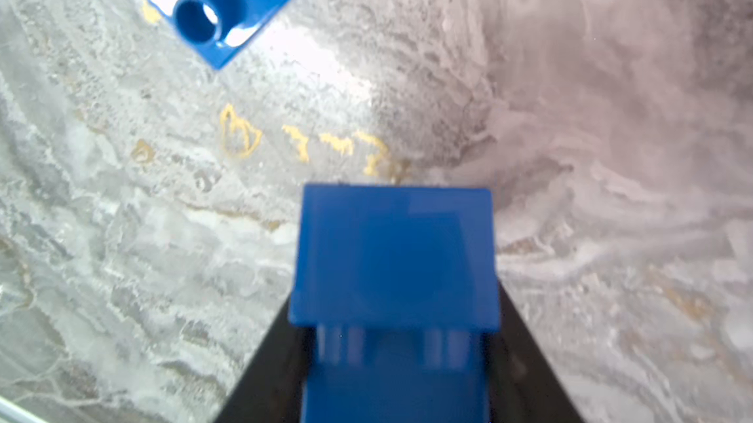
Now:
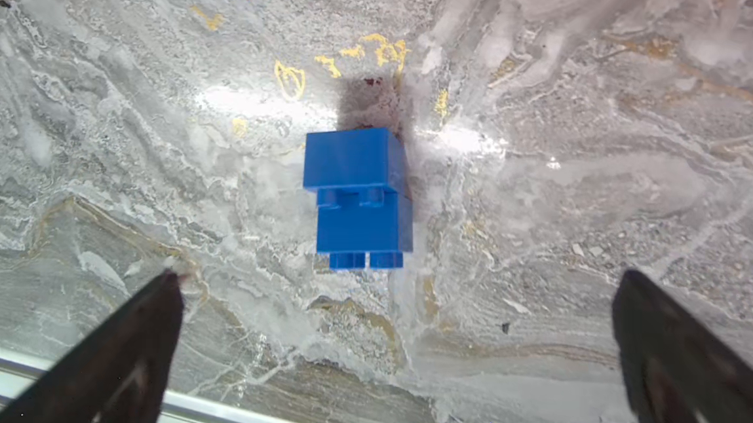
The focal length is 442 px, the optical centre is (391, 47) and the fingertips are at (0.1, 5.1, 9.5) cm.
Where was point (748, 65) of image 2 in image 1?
out of view
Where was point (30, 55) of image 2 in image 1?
out of view
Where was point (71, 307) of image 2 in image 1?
out of view
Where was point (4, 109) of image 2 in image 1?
out of view
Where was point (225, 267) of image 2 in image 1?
[66, 287]
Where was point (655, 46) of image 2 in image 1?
[694, 305]
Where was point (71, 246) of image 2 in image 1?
out of view
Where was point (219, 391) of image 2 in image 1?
[13, 393]
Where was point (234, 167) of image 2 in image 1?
[119, 193]
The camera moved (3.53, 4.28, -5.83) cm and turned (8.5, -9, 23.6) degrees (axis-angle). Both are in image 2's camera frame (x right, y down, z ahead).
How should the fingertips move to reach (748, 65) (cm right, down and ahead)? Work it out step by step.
In image 1: out of view, so can't triangulate
Estimated depth ≈ 15.9 cm
Right of the camera = (x - centre x) × depth / focal length = (748 - 391) × 15.9 / 442 = 12.8 cm
Down from the camera = (y - centre y) × depth / focal length = (65 - 47) × 15.9 / 442 = 0.6 cm
From the fingertips = (right, down, depth) - fingertips = (12.8, 0.6, 15.9) - (0.1, 5.1, 9.5) = (12.7, -4.5, 6.4) cm
Would closing now pinch that exact spot? no
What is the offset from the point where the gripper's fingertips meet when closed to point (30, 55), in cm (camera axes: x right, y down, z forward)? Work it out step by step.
In image 1: out of view, so can't triangulate
Estimated depth ≈ 20.8 cm
Right of the camera = (x - centre x) × depth / focal length = (30 - 391) × 20.8 / 442 = -17.0 cm
Down from the camera = (y - centre y) × depth / focal length = (55 - 47) × 20.8 / 442 = 0.4 cm
From the fingertips = (right, down, depth) - fingertips = (-17.0, 0.4, 20.8) - (0.1, 5.1, 9.5) = (-17.1, -4.7, 11.3) cm
Would closing now pinch that exact spot? no
